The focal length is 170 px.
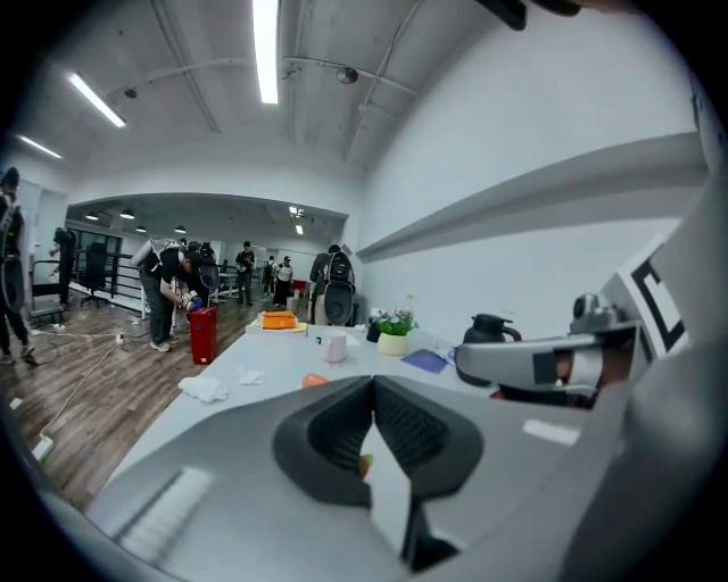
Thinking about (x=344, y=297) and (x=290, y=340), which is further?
(x=344, y=297)

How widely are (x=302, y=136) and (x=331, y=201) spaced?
117.8cm

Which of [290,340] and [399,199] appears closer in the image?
[290,340]

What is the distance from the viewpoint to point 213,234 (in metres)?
3.79

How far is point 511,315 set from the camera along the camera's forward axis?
0.58m

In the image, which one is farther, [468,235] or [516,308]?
[468,235]

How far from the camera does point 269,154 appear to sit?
210.6 centimetres

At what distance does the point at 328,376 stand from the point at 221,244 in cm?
555.4

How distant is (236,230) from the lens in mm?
4018

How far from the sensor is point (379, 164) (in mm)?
1997

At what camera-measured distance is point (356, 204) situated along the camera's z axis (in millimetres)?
2635

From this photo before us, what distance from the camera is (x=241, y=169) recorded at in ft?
6.55

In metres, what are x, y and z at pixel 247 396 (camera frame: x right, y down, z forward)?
(-0.244, 0.217, 0.278)

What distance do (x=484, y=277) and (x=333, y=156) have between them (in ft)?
9.91

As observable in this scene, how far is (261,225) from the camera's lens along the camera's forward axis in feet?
13.93

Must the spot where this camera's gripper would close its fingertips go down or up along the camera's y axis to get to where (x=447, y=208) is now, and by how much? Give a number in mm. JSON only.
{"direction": "up", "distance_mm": 500}

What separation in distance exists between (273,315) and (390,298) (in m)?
1.14

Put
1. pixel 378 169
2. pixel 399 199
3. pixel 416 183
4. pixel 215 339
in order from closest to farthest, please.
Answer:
pixel 416 183, pixel 399 199, pixel 215 339, pixel 378 169

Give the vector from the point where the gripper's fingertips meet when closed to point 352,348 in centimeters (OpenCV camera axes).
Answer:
(-6.4, 17.7, 55.3)

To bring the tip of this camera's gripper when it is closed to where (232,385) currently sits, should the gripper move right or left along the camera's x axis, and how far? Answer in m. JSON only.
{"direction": "left", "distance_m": 0.302}

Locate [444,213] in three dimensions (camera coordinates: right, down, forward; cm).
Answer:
(44.9, -44.8, 88.8)

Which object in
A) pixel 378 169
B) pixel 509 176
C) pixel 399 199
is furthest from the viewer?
pixel 378 169

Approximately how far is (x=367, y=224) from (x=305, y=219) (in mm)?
3248

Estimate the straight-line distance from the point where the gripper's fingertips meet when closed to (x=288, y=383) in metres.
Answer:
0.36

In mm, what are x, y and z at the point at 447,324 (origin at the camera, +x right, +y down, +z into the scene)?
(471, 196, 927)

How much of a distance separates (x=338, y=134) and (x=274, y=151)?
3.496 feet

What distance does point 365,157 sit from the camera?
7.894 feet
